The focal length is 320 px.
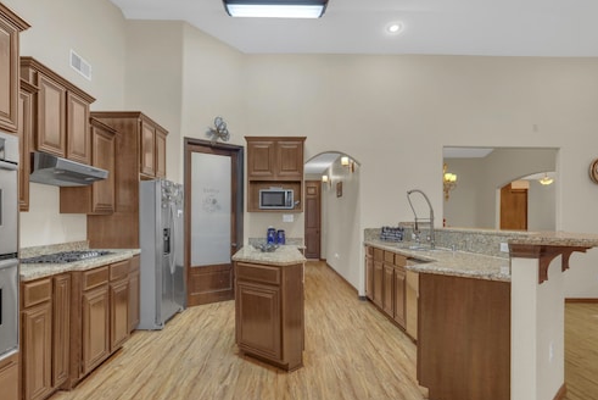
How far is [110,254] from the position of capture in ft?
9.81

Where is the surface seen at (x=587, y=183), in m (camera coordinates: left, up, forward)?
(-4.54, 0.23, 5.41)

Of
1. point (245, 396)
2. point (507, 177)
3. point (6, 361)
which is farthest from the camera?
point (507, 177)

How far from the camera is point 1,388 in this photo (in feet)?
5.33

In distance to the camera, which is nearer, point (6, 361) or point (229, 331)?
point (6, 361)

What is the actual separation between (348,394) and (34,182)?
3.13 m

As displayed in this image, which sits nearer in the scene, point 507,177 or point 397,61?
point 397,61

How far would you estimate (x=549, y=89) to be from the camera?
18.0 feet

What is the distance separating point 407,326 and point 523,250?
72.9 inches

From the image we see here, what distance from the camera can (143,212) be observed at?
3.51 m

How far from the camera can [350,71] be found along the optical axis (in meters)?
5.34

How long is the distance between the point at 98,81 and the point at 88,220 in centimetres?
173

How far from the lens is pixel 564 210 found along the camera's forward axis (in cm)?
536

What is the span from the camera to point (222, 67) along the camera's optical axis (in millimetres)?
4952

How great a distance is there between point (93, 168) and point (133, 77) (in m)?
2.35

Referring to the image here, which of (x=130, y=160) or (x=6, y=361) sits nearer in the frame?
(x=6, y=361)

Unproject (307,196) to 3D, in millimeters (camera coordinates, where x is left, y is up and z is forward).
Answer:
(-225, 64, 10009)

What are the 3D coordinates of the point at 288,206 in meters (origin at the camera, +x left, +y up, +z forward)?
(0.18, -0.11, 4.79)

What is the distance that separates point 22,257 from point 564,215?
7103mm

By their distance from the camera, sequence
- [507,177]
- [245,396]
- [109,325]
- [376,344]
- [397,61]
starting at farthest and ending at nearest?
[507,177], [397,61], [376,344], [109,325], [245,396]

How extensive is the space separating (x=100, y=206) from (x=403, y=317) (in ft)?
11.5

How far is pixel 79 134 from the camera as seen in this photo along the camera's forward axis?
9.21ft

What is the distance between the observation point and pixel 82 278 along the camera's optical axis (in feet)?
7.60
